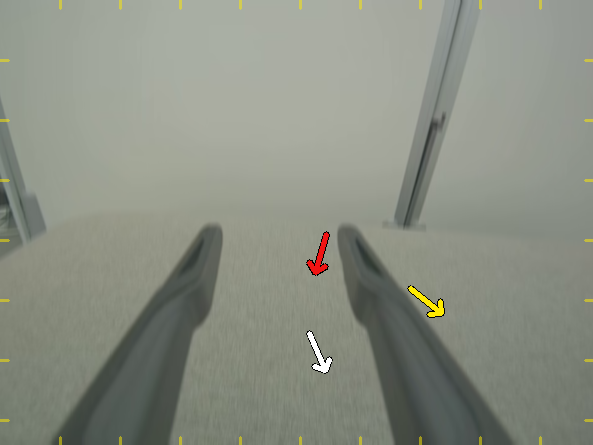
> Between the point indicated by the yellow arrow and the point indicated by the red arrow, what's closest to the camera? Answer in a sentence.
From the camera's viewpoint, the closer of the point indicated by the yellow arrow and the point indicated by the red arrow is the point indicated by the yellow arrow.
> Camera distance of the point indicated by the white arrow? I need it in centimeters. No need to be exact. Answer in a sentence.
The distance from the camera to the point indicated by the white arrow is 23 cm.
